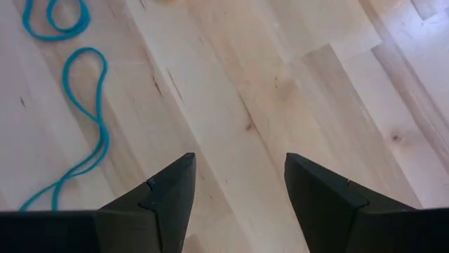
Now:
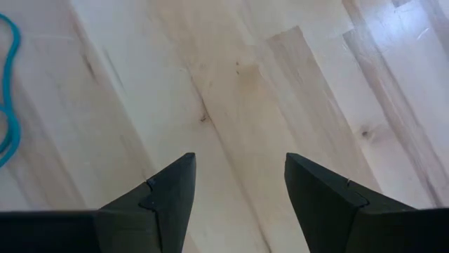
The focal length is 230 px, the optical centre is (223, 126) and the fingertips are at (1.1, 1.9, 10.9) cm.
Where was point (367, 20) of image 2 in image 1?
[394, 33]
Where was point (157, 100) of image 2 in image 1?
[211, 112]
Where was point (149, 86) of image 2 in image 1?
[203, 100]
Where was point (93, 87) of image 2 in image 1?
[160, 102]
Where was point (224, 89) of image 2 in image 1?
[266, 101]
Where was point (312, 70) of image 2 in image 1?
[343, 82]
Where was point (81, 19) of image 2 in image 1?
[149, 47]
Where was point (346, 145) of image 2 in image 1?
[377, 149]
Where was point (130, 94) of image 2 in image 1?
[189, 107]
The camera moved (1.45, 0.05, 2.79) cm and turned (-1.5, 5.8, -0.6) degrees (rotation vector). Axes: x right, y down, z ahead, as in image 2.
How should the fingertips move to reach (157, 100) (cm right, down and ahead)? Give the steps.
In image 1: (211, 112)
Lens distortion: small
Corrected for the turn = (211, 112) rotated by (1.5, -5.8, 0.6) degrees = (188, 106)
Disparity in x = 188 - 157 = 31 px
Pixels from centre = 188 - 223 = -35 px
Depth = (focal length × move right - pixels from centre × move ahead) / disparity = (230 × 1.45 - (-35) × 2.79) / 31 = (333.5 - (-97.65)) / 31 = 431.15 / 31 = 13.9 cm
Right of the camera = (x - centre x) × depth / focal length = (157 - 223) × 13.9 / 230 = -4.0 cm
Down from the camera = (y - centre y) × depth / focal length = (100 - 126) × 13.9 / 230 = -1.6 cm
From the fingertips = (right, down, depth) - fingertips = (-4.0, -1.6, 13.9) - (1.1, 1.9, 10.9) = (-5.1, -3.5, 3.0) cm
Would closing now pinch that exact spot? no
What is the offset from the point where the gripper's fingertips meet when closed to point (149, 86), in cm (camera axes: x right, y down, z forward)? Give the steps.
In image 1: (203, 100)
Lens distortion: small
Corrected for the turn = (203, 100) rotated by (1.5, -5.8, 0.6) degrees = (179, 93)
Disparity in x = 179 - 149 = 30 px
Pixels from centre = 179 - 223 = -44 px
Depth = (focal length × move right - pixels from centre × move ahead) / disparity = (230 × 1.45 - (-44) × 2.79) / 30 = (333.5 - (-122.76)) / 30 = 456.26 / 30 = 15.2 cm
Right of the camera = (x - centre x) × depth / focal length = (149 - 223) × 15.2 / 230 = -4.9 cm
Down from the camera = (y - centre y) × depth / focal length = (86 - 126) × 15.2 / 230 = -2.6 cm
From the fingertips = (right, down, depth) - fingertips = (-4.9, -2.6, 15.2) - (1.1, 1.9, 10.9) = (-6.0, -4.5, 4.3) cm
Would closing now pinch that exact spot? no
